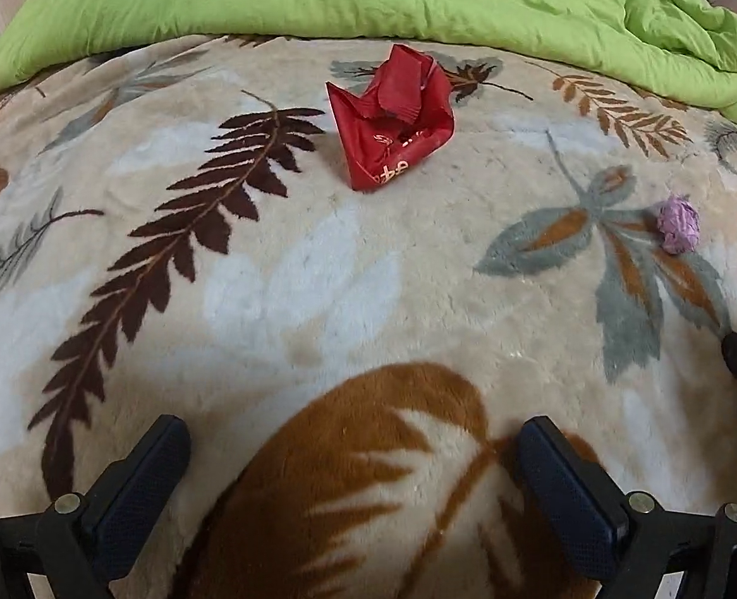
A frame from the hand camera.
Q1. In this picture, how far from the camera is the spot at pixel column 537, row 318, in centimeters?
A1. 13.5 cm

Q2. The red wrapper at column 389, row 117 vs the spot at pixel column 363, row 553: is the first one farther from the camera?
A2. Yes

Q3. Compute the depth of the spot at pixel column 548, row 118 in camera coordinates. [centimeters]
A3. 22.9 cm

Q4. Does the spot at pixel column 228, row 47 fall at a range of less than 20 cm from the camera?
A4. No

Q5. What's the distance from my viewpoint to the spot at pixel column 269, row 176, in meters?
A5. 0.177 m

